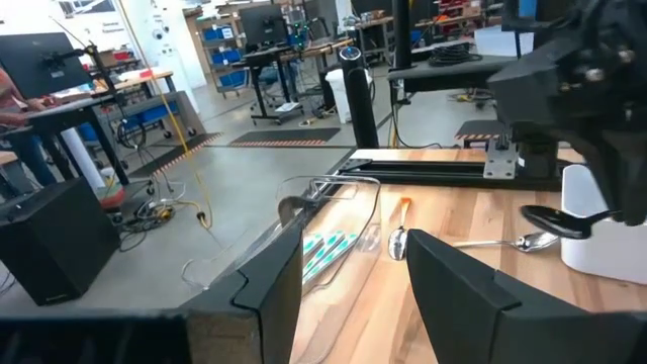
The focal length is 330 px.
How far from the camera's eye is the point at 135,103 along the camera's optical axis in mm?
3577

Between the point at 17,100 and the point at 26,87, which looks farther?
the point at 17,100

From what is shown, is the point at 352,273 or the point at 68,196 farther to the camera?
the point at 68,196

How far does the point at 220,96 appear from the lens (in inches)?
228.44

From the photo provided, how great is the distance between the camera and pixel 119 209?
9.540 feet

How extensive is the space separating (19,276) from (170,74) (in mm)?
3262

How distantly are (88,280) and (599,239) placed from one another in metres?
2.56

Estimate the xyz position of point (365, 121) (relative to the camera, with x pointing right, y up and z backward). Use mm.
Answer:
(232, 375, -1949)

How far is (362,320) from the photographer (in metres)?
0.39

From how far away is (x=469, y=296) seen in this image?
6.9 cm

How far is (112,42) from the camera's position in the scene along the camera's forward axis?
4.39m

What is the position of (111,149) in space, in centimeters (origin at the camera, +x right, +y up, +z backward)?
(-207.2, 34.6, -313.1)

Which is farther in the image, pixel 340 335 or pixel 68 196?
pixel 68 196

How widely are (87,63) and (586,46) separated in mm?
3735

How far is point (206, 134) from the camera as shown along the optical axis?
4.93 metres

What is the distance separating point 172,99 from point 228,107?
1.23m

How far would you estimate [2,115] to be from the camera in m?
2.52

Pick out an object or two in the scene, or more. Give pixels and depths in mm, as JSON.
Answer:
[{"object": "plain silver spoon", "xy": [485, 243], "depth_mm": 458}]
